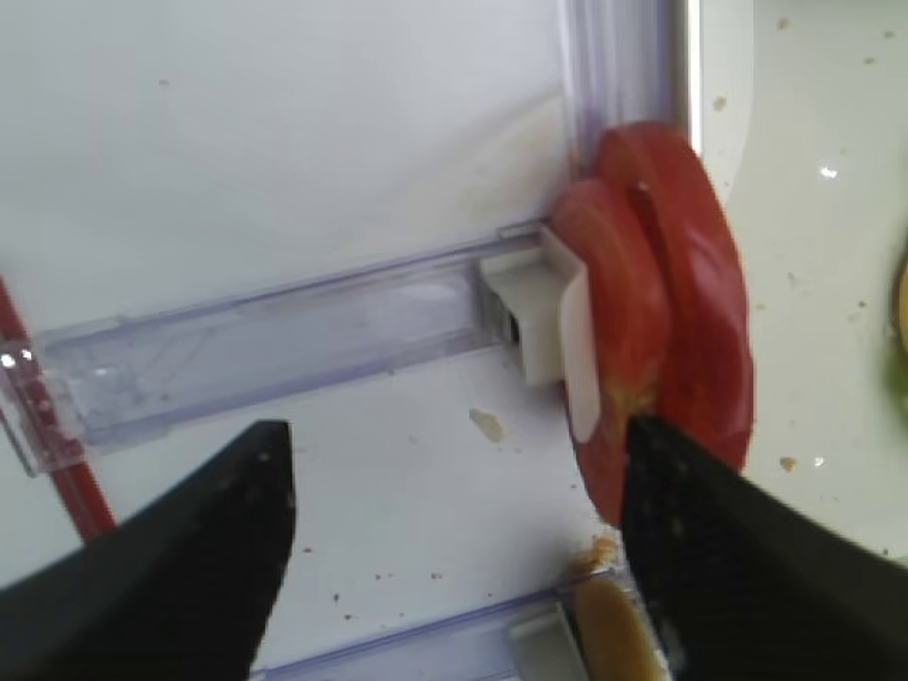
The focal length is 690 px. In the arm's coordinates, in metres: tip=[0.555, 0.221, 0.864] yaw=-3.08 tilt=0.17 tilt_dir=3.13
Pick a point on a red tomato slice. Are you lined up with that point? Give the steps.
Red tomato slice: pixel (593, 220)
Where the gripper would land: (405, 291)
Error right in the picture: about 0.037 m
Error up in the picture: about 0.032 m
Picture right, in the arm's axes = (cos(yaw), sin(yaw)) = (cos(-3.08), sin(-3.08)) = (-0.998, -0.062)
Picture up, in the arm's axes = (-sin(yaw), cos(yaw)) = (0.062, -0.998)
Move = error right * picture right + error up * picture up = 0.037 * (-0.998, -0.062) + 0.032 * (0.062, -0.998) = (-0.035, -0.034) m
Target = tip + move = (0.555, 0.221) + (-0.035, -0.034) = (0.520, 0.187) m
Length of the move = sqrt((-0.035)^2 + (-0.034)^2) = 0.049 m
Lined up (within 0.02 m)? 0.049 >= 0.02, so no
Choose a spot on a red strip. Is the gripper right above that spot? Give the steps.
Red strip: pixel (80, 493)
Where the gripper would land: (405, 291)
Error right in the picture: about -0.099 m
Error up in the picture: about -0.058 m
Picture right, in the arm's axes = (cos(yaw), sin(yaw)) = (cos(-3.08), sin(-3.08)) = (-0.998, -0.062)
Picture up, in the arm's axes = (-sin(yaw), cos(yaw)) = (0.062, -0.998)
Move = error right * picture right + error up * picture up = -0.099 * (-0.998, -0.062) + (-0.058) * (0.062, -0.998) = (0.095, 0.064) m
Target = tip + move = (0.555, 0.221) + (0.095, 0.064) = (0.650, 0.285) m
Length of the move = sqrt(0.095^2 + 0.064^2) = 0.115 m
Lined up (within 0.02 m)? 0.115 >= 0.02, so no
